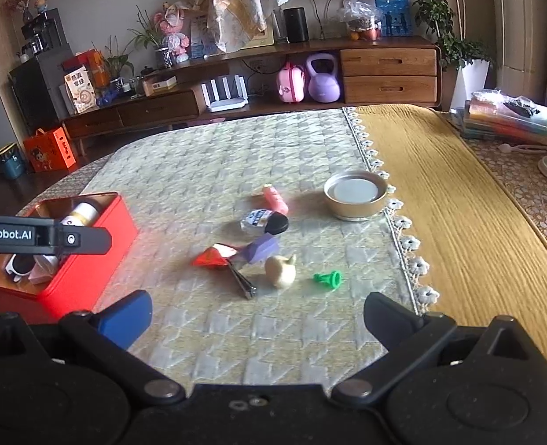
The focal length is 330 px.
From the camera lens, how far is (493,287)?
0.251 meters

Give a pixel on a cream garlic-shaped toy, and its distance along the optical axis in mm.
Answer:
(280,270), 285 mm

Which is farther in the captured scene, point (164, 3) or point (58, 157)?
point (58, 157)

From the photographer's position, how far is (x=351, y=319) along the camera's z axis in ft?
0.852

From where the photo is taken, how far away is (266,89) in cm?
191.1

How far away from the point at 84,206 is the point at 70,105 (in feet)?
7.081

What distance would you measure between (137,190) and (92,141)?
215.9 centimetres

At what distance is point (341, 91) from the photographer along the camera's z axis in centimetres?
160.3

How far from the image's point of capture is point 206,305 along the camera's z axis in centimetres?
29.5

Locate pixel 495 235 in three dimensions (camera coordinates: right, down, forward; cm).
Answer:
(24.4, 1.5, 30.1)

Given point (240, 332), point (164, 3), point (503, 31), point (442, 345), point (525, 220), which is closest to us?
point (442, 345)

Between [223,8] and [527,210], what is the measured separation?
1810 millimetres

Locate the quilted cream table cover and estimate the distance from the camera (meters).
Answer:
[187,181], 0.503 meters

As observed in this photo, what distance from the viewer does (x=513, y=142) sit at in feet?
1.464

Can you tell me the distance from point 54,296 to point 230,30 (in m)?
1.833

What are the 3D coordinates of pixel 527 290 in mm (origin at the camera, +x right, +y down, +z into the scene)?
(241, 65, 236)

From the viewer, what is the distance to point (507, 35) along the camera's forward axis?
3.760 feet

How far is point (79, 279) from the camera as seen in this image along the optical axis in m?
0.294

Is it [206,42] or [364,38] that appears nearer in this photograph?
[364,38]

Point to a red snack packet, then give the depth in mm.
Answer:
[214,256], 320 mm
